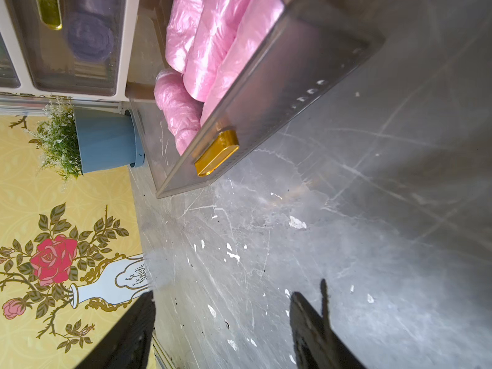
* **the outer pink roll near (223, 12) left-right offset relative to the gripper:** Right 0.003 m.
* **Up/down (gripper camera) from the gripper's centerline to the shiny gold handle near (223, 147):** Up.
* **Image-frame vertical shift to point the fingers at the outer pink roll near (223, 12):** Up.
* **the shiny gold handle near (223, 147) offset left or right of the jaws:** Right 0.004 m.
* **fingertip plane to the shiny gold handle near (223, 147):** 0.064 m.
